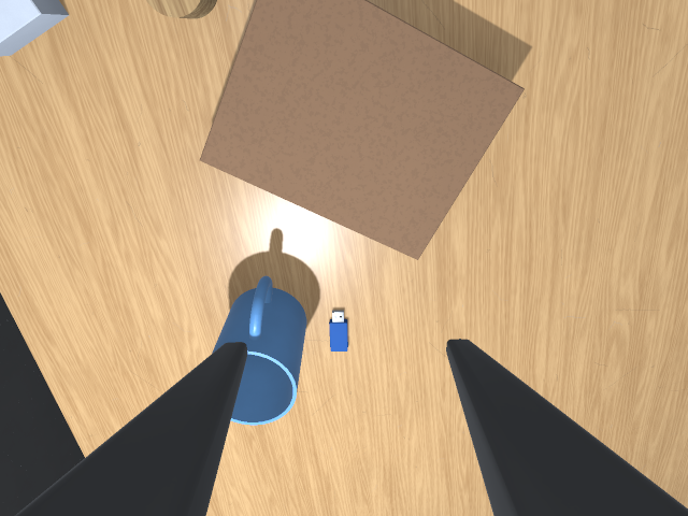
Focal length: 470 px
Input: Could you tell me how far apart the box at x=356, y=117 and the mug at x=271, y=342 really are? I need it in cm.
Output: ~19 centimetres.
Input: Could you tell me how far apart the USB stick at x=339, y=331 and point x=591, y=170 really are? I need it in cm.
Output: ~28 centimetres.
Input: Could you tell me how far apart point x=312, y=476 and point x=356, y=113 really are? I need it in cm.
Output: ~45 centimetres.
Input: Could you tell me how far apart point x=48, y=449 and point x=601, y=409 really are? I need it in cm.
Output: ~91 centimetres.
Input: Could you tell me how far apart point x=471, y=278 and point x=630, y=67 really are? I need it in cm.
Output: ~22 centimetres.
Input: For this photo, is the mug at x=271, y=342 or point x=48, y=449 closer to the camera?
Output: The mug at x=271, y=342.
